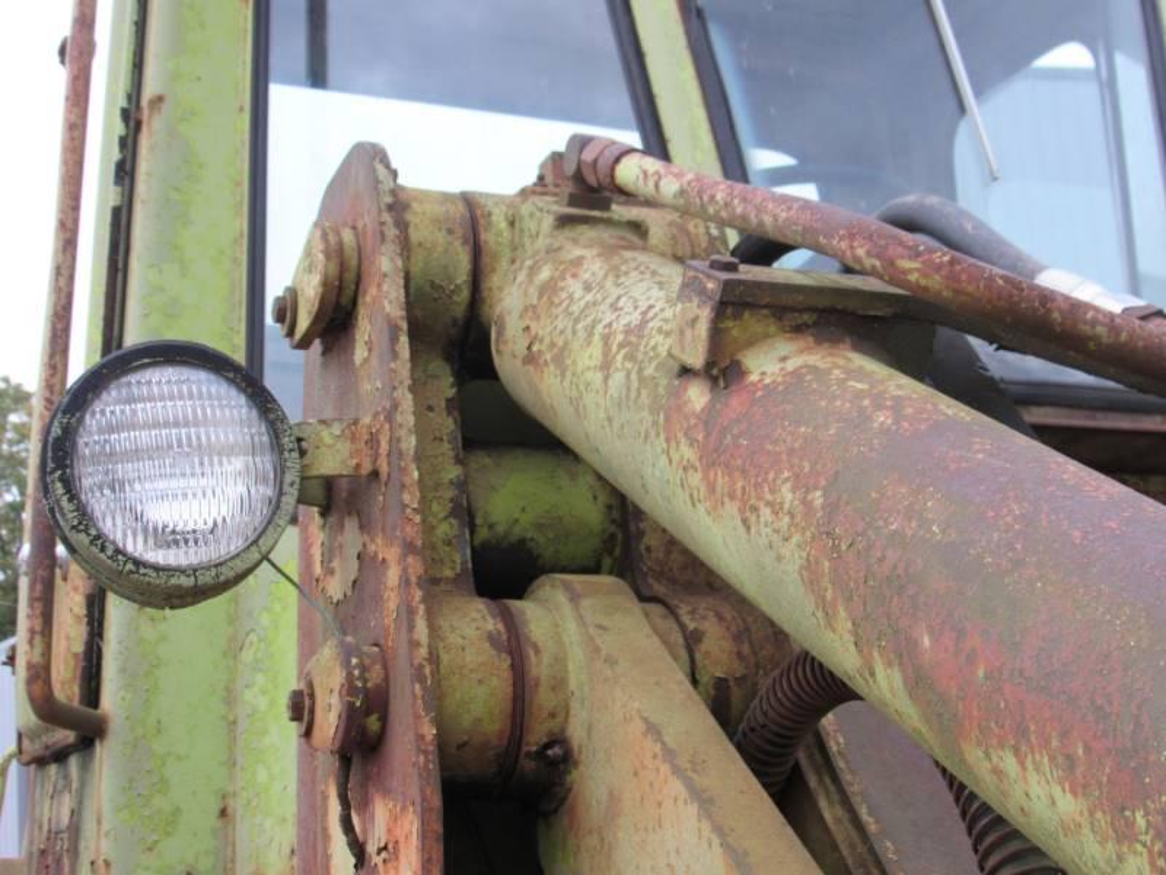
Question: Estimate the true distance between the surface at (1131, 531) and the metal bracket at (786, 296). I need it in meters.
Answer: 0.27

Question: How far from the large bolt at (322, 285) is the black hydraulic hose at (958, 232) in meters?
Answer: 0.38

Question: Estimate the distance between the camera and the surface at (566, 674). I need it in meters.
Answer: 1.28

